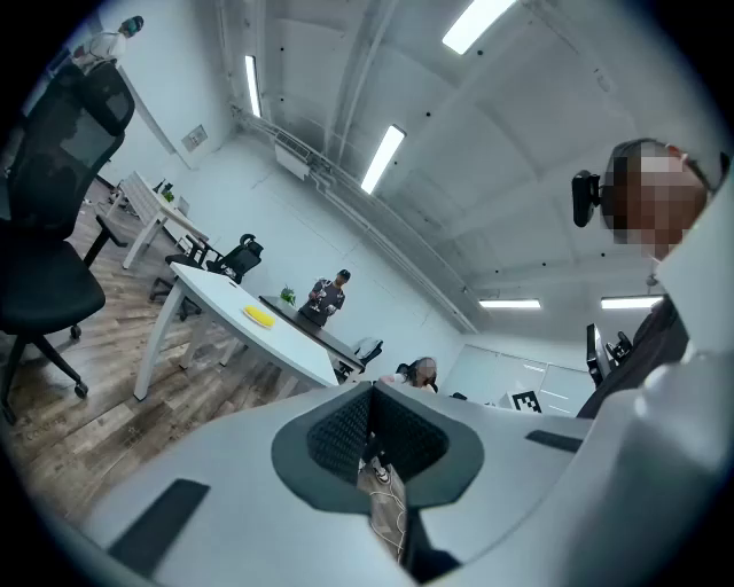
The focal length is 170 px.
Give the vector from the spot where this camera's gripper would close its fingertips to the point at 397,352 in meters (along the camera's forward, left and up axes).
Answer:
(3.727, -0.629, -1.280)

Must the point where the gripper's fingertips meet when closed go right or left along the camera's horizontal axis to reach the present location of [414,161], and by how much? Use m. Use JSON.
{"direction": "right", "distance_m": 0.761}

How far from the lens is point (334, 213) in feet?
11.859

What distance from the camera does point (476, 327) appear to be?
166.53 inches

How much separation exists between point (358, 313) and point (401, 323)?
106.1 cm

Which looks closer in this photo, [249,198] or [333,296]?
[333,296]

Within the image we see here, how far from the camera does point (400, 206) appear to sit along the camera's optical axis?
11.814 ft

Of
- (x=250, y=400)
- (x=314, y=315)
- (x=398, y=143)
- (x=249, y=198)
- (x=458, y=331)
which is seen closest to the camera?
(x=250, y=400)

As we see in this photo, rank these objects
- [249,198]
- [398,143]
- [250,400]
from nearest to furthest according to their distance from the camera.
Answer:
[250,400] → [398,143] → [249,198]

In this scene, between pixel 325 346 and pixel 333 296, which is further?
pixel 333 296

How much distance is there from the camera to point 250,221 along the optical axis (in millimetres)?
3043

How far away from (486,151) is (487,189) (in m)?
0.611

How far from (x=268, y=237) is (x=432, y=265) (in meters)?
3.704

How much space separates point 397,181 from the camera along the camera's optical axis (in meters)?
3.064

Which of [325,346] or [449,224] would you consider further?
[449,224]

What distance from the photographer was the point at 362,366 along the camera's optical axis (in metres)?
1.707

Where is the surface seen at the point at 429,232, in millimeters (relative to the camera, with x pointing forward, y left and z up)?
(3745, -1376, 1440)

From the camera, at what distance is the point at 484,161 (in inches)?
72.66

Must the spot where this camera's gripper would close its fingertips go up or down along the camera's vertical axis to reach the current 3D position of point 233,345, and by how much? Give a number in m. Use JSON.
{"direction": "down", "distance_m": 0.422}

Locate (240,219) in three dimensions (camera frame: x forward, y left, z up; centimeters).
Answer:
(296.9, 270.3, 157.4)

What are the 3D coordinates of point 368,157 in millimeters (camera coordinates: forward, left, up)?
(2745, 17, 2564)

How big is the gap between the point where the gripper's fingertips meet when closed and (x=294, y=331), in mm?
1136

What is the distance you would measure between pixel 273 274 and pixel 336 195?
1.977 m

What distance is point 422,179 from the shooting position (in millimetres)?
2736

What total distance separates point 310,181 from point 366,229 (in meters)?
1.848

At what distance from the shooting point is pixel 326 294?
7.676 feet

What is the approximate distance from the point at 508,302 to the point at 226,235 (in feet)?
18.184
